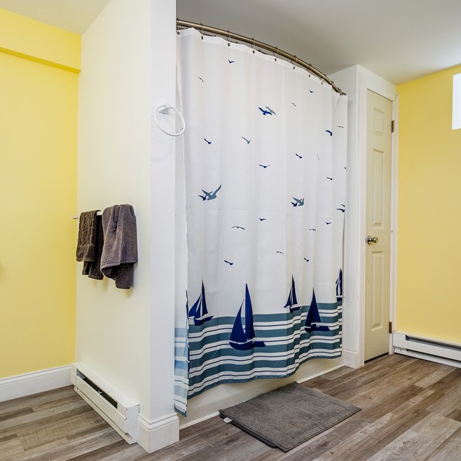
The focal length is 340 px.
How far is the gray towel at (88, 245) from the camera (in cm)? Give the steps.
Edges: (90, 211), (90, 278)
Real span ≈ 36.6 cm
Span in pixels = 278 - 211 = 67 px
Depth = focal length × real span / span in pixels = 340 × 36.6 / 67 = 185.7 cm
